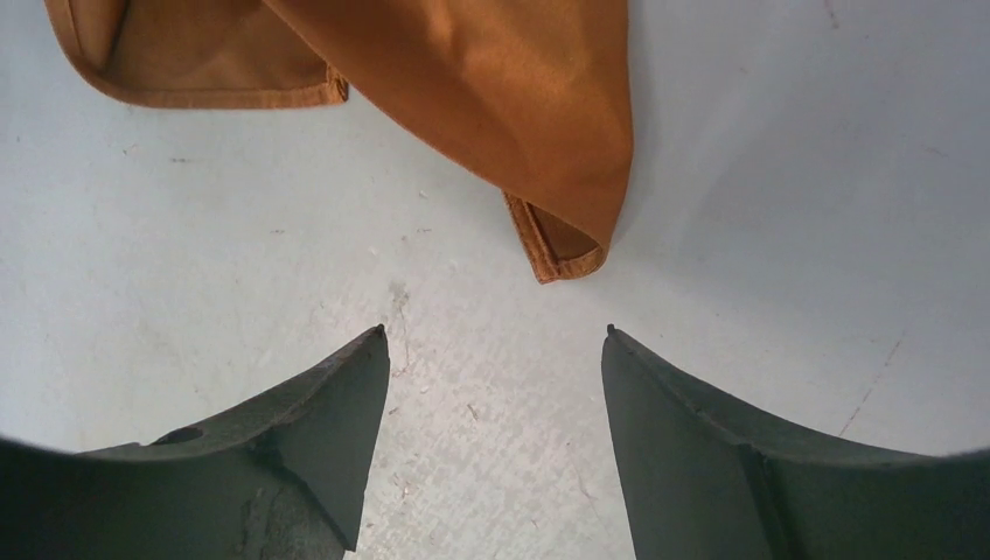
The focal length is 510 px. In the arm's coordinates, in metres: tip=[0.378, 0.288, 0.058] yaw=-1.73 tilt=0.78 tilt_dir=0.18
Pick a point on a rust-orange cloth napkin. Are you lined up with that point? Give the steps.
Rust-orange cloth napkin: at (496, 76)
Spot straight below the gripper: (531, 305)
Gap right in the image ≈ -0.011 m
Gap up in the image ≈ 0.082 m
Image right, in the arm's axes = (cos(yaw), sin(yaw)) = (cos(-1.73), sin(-1.73)) = (-0.159, -0.987)
Image up, in the arm's axes = (-sin(yaw), cos(yaw)) = (0.987, -0.159)
Move = gap right × image right + gap up × image up = -0.011 × (-0.159, -0.987) + 0.082 × (0.987, -0.159) = (0.083, -0.002) m
Target = tip + move = (0.378, 0.288) + (0.083, -0.002) = (0.461, 0.286) m
Distance to move = √(0.083² + (-0.002)²) = 0.083 m
Lined up (within 0.02 m)? 0.083 ≥ 0.02, so no
